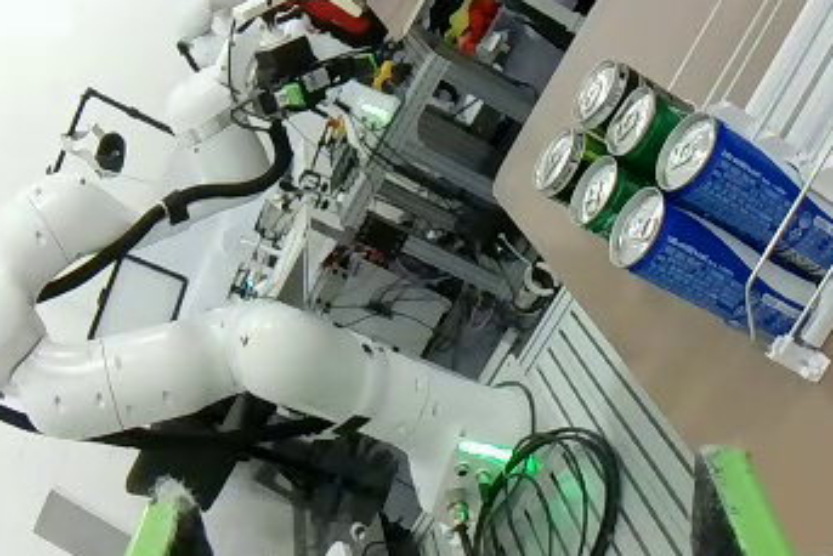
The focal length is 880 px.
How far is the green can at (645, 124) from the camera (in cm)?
58.3
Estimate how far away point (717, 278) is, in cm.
51.1
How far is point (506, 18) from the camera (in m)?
4.500
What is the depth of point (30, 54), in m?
4.031
